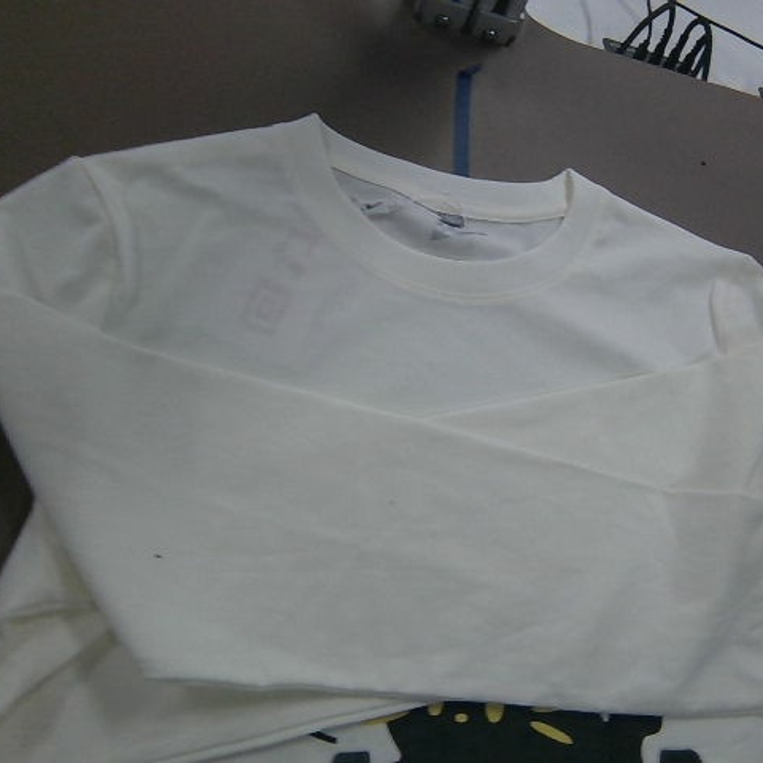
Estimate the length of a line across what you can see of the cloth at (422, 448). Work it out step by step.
Actual size ≈ 29.8 cm
Edges: (422, 169), (422, 703)
Apparent size = 703 - 169 = 534 px
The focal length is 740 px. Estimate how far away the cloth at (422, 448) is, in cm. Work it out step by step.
Distance from the camera = focal length * actual size / apparent size = 740 * 29.8 / 534 = 41.3 cm
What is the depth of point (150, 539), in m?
0.33
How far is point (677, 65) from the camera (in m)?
0.64
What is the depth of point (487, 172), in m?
0.47
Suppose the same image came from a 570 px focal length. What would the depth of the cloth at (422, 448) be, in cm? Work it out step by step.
Distance from the camera = focal length * actual size / apparent size = 570 * 29.8 / 534 = 31.8 cm
